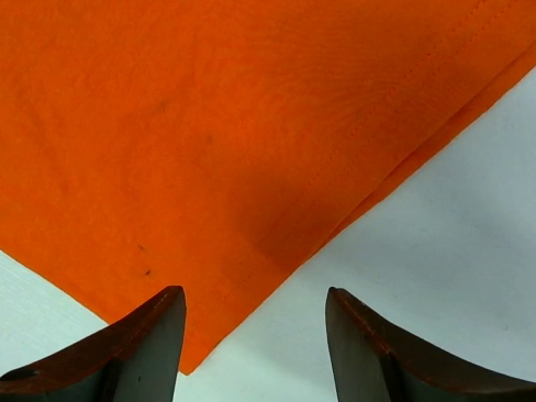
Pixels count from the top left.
Input: How much left-right adjustment before the fingers are lined up with the orange cloth located at [141, 133] (cm)?
Output: 4.5 cm left or so.
Input: Is the orange cloth located at [141, 133] still farther away than 4.8 cm along the line the tool tip is pointing? (yes/no)
Output: yes
